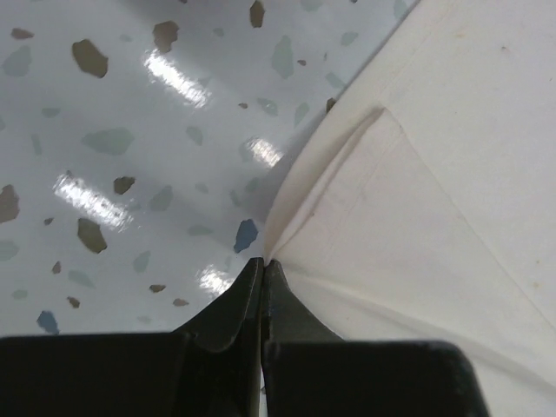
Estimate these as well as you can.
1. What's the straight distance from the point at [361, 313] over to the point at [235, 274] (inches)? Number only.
3.6
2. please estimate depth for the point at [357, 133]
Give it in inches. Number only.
8.1
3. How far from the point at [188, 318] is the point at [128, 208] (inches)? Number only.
2.9
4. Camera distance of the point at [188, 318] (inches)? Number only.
8.1
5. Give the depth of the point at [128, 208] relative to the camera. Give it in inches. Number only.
7.3
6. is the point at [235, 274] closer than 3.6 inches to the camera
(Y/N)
N
